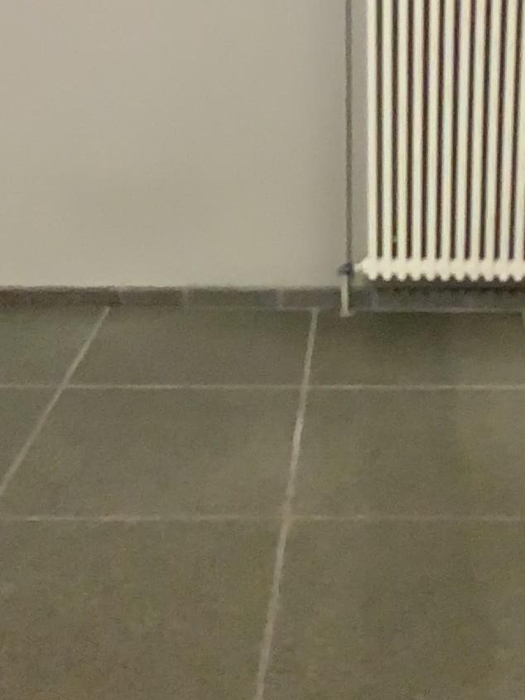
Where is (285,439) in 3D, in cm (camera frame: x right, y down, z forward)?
(6, 23, 335)

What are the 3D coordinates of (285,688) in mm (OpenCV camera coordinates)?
(43, 605, 2391)

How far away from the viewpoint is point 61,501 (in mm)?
3086

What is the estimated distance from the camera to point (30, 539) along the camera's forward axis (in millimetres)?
2931

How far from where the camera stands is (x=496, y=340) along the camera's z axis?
3895mm

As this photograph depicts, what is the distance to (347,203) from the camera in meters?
4.10

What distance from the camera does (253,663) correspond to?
2.47m

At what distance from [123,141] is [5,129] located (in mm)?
368

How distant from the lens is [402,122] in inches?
152

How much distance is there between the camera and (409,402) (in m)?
3.53

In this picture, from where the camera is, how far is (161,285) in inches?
169

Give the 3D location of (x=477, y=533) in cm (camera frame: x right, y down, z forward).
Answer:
(47, 40, 288)

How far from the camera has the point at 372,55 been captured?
12.5 ft
